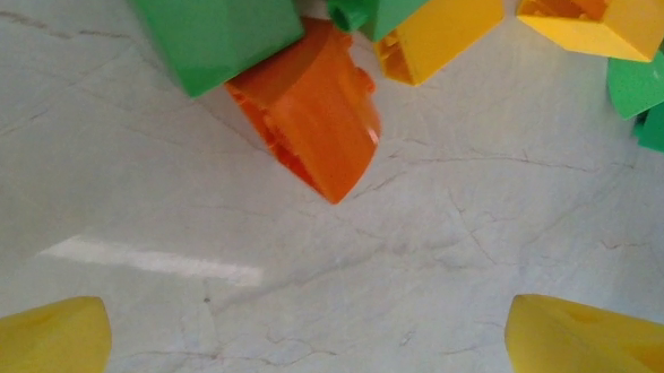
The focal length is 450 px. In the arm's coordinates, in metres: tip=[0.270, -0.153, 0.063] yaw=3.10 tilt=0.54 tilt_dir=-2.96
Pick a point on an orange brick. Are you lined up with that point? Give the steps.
Orange brick: at (310, 123)
Spot straight below the gripper: (226, 227)
Error right in the picture ~ 0.008 m
Error up in the picture ~ 0.037 m
Picture right, in the arm's axes = (cos(yaw), sin(yaw)) = (cos(3.10), sin(3.10)) = (-0.999, 0.042)
Picture up, in the arm's axes = (-sin(yaw), cos(yaw)) = (-0.042, -0.999)
Move = error right * picture right + error up * picture up = 0.008 * (-0.999, 0.042) + 0.037 * (-0.042, -0.999) = (-0.010, -0.037) m
Goal = tip + move = (0.270, -0.153) + (-0.010, -0.037) = (0.260, -0.190) m
Length of the move = sqrt((-0.010)**2 + (-0.037)**2) = 0.038 m
Lined up (within 0.02 m)? 0.038 >= 0.02, so no
